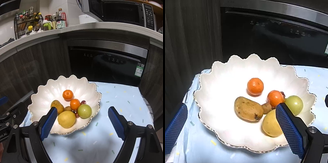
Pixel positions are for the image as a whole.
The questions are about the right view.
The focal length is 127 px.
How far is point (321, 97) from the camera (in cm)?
32.1
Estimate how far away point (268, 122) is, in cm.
22.3
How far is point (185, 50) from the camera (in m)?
0.527
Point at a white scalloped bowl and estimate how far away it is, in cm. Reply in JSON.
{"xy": [212, 94], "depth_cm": 30.8}
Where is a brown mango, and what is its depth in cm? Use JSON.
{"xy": [248, 109], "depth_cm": 25.9}
